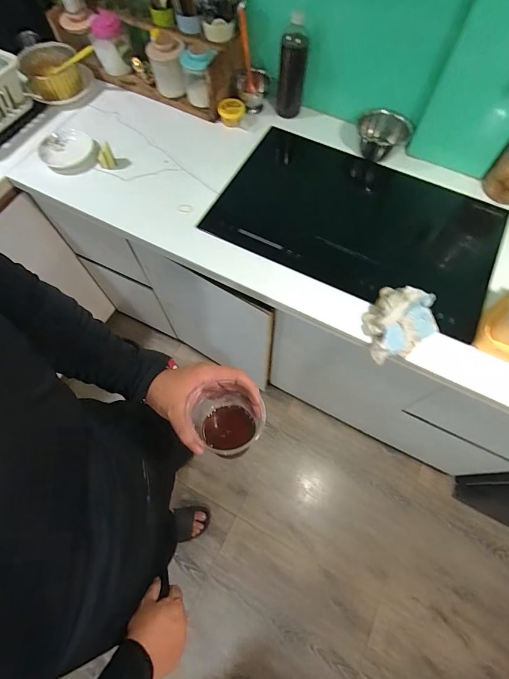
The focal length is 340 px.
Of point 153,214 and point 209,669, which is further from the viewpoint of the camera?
point 209,669

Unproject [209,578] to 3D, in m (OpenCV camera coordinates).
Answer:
(-0.181, 0.959, 1.372)

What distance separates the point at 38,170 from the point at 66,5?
0.638m

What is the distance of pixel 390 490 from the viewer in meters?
1.476

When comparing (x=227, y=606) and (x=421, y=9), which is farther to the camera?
(x=227, y=606)

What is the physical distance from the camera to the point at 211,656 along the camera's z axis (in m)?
1.284

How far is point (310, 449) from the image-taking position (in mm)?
1535

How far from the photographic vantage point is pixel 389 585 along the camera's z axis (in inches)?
53.15

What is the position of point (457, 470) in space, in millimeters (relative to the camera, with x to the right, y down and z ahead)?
(840, 543, 1412)

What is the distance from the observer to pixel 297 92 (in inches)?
44.89

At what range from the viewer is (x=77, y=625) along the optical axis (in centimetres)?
34.7

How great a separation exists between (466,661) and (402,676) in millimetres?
242

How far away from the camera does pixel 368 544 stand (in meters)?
1.393

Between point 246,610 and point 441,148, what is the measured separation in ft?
5.723

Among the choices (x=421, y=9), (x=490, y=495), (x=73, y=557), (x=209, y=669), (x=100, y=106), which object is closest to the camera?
(x=73, y=557)

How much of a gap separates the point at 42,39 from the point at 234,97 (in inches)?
27.22

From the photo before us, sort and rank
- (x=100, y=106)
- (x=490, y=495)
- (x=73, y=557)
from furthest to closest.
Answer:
(x=490, y=495) → (x=100, y=106) → (x=73, y=557)

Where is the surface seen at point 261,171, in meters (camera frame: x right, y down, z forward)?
(0.021, -0.540, 1.096)

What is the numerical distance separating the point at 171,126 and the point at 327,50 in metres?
0.526

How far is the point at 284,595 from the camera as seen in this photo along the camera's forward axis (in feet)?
4.363

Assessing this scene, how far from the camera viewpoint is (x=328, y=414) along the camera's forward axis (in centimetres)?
155.8

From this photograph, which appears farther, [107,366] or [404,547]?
[404,547]

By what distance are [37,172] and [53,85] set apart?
1.201ft
